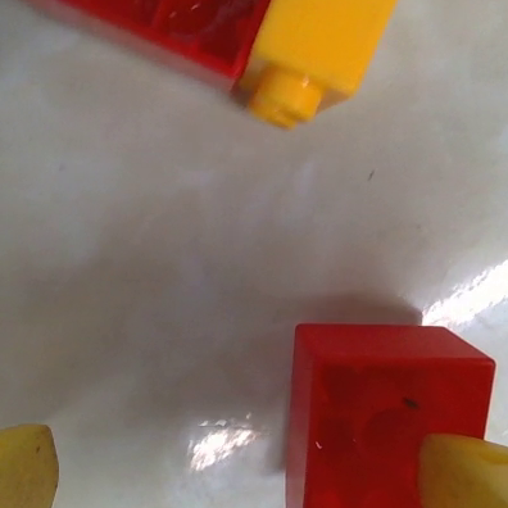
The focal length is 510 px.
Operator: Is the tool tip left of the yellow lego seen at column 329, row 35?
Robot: yes
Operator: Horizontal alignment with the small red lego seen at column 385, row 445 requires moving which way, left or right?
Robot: right
